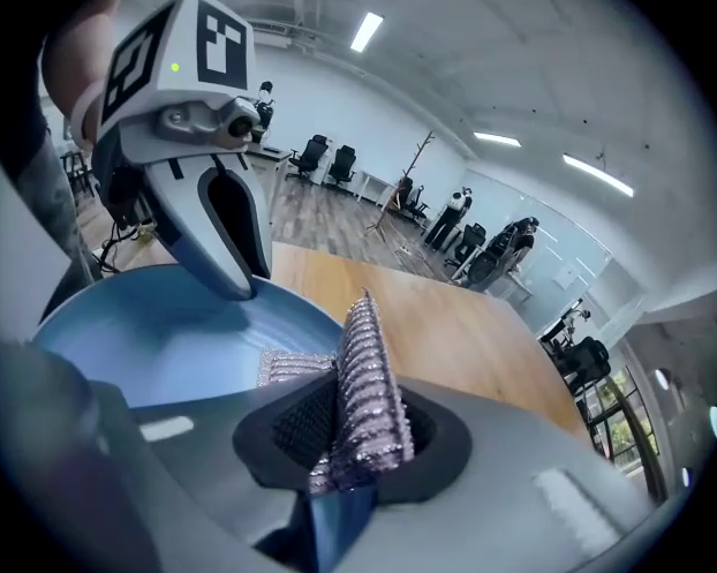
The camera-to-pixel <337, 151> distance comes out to 3.48 meters.
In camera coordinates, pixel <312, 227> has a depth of 2.10 meters.
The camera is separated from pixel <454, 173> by 4.18 meters.
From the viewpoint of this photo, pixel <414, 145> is 3.71 meters away.
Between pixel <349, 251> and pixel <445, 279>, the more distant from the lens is pixel <445, 279>.
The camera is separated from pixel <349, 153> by 3.55 meters.
